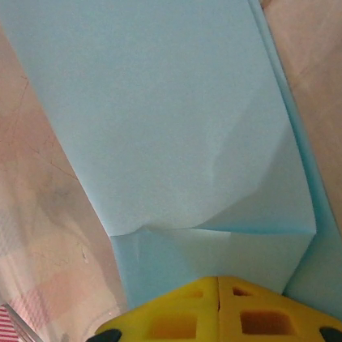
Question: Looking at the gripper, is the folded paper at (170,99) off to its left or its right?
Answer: left

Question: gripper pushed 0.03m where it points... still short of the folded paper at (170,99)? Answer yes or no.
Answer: No.

